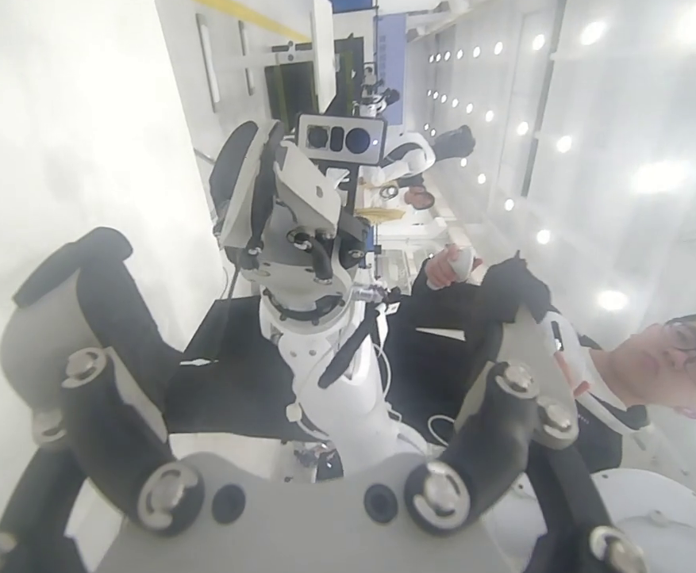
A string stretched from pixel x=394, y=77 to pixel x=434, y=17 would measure 1.5 m.
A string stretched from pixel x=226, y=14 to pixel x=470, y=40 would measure 6.6 m.
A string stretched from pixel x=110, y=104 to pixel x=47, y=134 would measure 0.1 m.
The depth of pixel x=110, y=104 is 0.3 m.
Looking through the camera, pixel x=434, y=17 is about 6.5 m away.
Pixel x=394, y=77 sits 6.3 m from the camera.
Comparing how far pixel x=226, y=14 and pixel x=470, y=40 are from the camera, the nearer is pixel x=226, y=14.
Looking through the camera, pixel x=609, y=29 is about 5.4 m away.
